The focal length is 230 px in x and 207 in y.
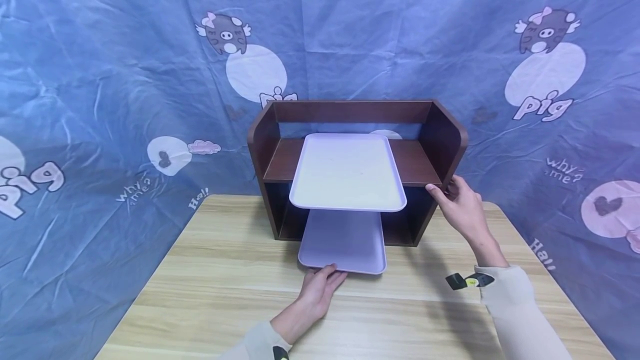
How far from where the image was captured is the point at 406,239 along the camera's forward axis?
2.139 ft

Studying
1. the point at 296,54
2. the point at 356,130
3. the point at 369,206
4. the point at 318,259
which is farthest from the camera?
the point at 356,130

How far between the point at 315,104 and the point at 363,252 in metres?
0.43

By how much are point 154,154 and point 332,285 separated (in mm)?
579

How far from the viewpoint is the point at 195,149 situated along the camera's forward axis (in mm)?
677

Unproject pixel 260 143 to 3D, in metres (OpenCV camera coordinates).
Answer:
(-0.116, -0.088, 0.496)

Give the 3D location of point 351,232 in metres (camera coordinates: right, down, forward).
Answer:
(0.102, 0.161, 0.647)

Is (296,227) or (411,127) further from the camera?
(296,227)

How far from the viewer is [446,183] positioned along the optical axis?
1.549 ft

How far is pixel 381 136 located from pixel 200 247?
613 mm

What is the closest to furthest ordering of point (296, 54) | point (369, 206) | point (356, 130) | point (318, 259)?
point (369, 206)
point (296, 54)
point (318, 259)
point (356, 130)

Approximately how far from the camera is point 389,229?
0.68 metres

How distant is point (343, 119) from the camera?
2.019ft

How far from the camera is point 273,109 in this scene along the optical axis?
57.7 cm

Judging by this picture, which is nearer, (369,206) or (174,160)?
(369,206)

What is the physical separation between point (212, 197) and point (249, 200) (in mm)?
131

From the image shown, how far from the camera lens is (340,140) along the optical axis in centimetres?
61.7

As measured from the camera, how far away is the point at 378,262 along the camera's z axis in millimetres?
562

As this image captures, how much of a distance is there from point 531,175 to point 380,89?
1.655 ft

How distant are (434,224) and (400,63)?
1.669 feet

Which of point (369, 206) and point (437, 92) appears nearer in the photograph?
point (369, 206)

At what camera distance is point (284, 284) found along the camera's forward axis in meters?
0.58

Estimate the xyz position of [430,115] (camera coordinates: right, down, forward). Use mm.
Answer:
(275, -171, 553)
